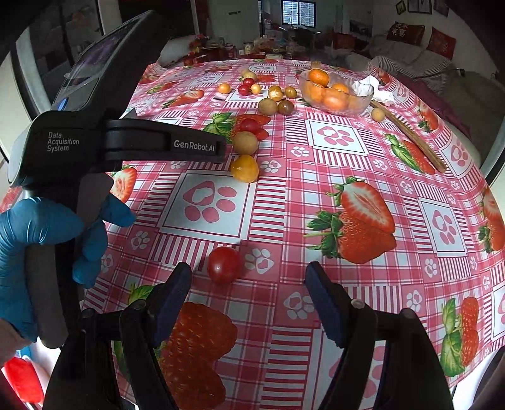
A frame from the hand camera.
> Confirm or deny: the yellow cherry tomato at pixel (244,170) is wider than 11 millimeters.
yes
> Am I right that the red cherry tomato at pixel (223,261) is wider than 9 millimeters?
yes
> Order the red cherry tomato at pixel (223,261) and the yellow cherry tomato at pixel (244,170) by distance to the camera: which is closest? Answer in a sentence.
Out of the red cherry tomato at pixel (223,261) and the yellow cherry tomato at pixel (244,170), closest to the camera is the red cherry tomato.
